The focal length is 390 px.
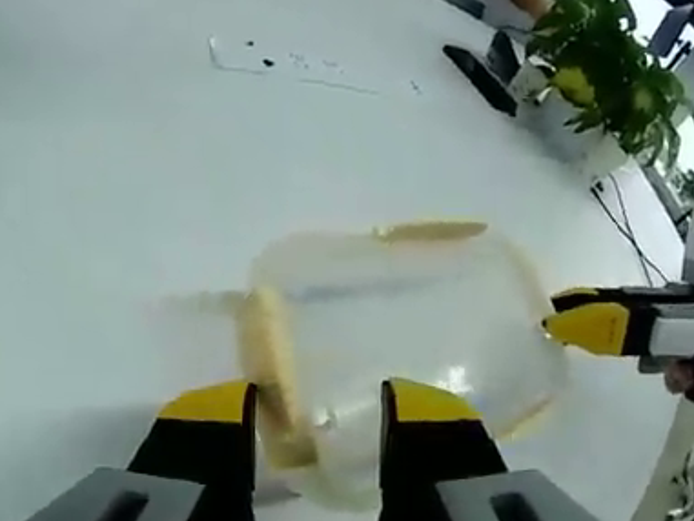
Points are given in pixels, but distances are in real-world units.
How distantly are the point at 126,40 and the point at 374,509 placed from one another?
15.17 inches

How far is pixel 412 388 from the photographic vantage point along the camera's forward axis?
0.11 metres

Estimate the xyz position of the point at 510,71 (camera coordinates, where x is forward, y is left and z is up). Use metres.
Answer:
(0.662, -0.341, 0.368)

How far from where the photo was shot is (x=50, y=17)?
0.710ft

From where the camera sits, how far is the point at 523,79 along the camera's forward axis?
0.64m

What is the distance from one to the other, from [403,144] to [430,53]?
32.0 centimetres

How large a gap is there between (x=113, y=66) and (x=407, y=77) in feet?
1.18

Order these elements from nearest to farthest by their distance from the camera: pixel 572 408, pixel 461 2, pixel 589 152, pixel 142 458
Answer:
pixel 142 458 → pixel 572 408 → pixel 589 152 → pixel 461 2

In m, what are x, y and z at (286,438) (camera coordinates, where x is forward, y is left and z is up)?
(0.115, 0.018, -0.058)

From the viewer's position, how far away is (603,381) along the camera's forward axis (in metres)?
0.34

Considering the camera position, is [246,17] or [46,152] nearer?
[46,152]

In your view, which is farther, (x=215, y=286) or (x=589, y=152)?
(x=589, y=152)

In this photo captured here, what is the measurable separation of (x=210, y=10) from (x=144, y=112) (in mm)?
197

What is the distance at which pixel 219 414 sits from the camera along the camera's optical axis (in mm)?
91

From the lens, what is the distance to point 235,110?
0.27 meters

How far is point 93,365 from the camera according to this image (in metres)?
0.14

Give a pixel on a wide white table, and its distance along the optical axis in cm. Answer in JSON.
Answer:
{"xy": [17, 121], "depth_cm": 16.9}

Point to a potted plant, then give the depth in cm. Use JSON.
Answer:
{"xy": [598, 57], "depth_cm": 46.4}

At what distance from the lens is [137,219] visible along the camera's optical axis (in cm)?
19.1
